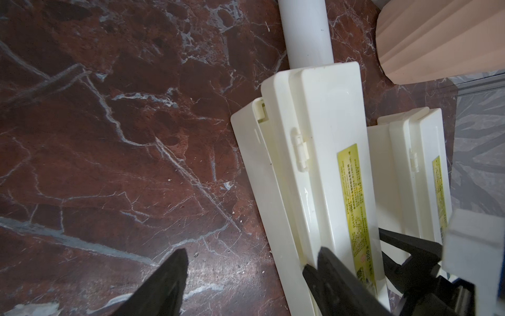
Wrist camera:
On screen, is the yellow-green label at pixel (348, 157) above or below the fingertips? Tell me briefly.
The yellow-green label at pixel (348, 157) appears above the fingertips in the image.

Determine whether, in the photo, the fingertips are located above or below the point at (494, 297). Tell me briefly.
The fingertips appear above the point at (494, 297) in the photo.

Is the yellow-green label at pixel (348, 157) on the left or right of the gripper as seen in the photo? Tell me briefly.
Confirmed: right.

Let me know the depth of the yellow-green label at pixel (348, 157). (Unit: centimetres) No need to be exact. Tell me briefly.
Its depth is about 16 cm.

